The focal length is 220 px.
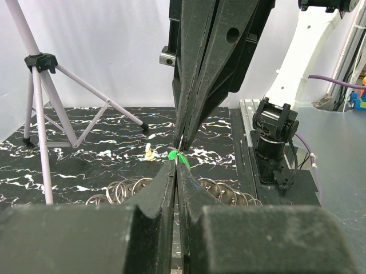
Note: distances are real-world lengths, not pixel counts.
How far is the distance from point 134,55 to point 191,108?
643 millimetres

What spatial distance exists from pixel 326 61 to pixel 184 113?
28.65 inches

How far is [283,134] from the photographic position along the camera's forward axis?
0.472 m

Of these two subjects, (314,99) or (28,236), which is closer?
(28,236)

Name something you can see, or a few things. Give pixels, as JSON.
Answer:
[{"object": "green key", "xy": [183, 157]}]

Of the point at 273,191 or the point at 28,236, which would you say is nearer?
the point at 28,236

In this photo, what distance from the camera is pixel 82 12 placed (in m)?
0.658

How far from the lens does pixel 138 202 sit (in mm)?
79

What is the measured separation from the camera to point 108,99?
0.576 metres

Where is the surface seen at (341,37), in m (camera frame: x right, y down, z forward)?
(0.467, -0.290, 0.635)

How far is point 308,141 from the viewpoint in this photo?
0.602 metres

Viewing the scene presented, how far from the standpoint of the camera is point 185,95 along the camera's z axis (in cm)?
14.9

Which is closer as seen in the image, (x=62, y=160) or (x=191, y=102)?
(x=191, y=102)

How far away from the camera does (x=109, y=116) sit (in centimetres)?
77.1

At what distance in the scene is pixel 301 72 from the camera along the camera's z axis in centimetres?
43.3

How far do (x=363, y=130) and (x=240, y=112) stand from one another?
346 millimetres

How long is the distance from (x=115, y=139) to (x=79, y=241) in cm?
65.4

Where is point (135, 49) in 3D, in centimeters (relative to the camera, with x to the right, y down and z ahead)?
(-13.9, -28.5, 71.0)
